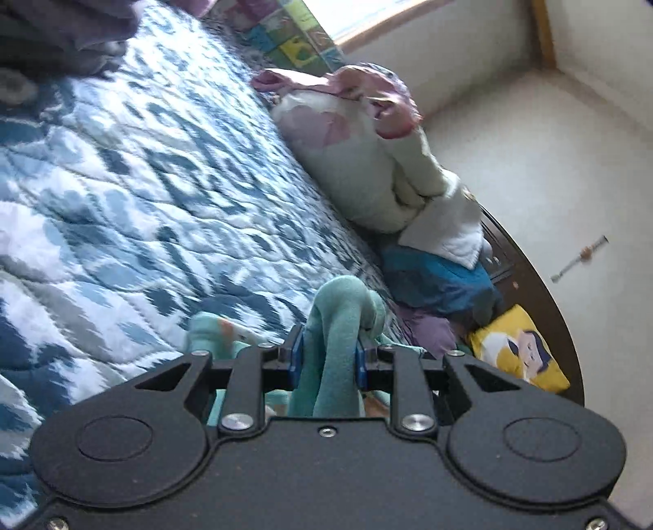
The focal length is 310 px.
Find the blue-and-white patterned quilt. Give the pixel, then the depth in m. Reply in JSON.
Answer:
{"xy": [135, 175], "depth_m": 0.202}

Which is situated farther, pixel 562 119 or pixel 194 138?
pixel 562 119

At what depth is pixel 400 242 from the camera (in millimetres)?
1013

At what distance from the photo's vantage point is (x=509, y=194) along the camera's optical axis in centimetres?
134.2

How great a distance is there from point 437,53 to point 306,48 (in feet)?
2.679

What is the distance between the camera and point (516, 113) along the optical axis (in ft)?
4.838

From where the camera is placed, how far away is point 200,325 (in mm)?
181

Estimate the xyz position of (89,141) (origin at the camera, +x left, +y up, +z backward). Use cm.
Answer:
(18.2, 9.2, -16.4)

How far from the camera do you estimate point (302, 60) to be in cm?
132.5

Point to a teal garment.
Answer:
(339, 326)

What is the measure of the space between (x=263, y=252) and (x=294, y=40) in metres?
1.426

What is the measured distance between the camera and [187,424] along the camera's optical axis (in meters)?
0.056

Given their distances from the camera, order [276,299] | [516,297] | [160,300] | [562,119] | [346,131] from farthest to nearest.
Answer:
[562,119], [516,297], [346,131], [276,299], [160,300]

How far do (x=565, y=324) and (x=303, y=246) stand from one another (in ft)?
3.812

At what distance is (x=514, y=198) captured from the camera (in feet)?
4.326

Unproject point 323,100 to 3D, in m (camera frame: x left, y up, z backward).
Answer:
(0.016, 0.487, -0.828)

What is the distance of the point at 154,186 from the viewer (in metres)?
0.222

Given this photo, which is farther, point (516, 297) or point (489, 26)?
point (489, 26)

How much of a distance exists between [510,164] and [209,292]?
5.557ft
